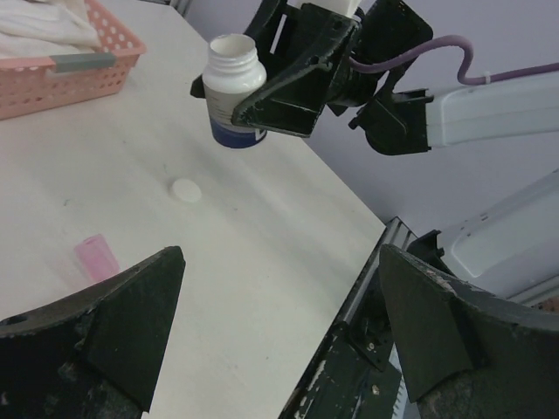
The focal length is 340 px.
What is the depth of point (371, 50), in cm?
33.7
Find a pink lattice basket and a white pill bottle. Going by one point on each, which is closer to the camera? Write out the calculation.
Pink lattice basket: at (41, 83), depth ≈ 35.5 cm
White pill bottle: at (233, 74), depth ≈ 24.6 cm
Compare the depths: 24.6 < 35.5
Answer: white pill bottle
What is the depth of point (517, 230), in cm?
37.8
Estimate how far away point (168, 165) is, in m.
0.460
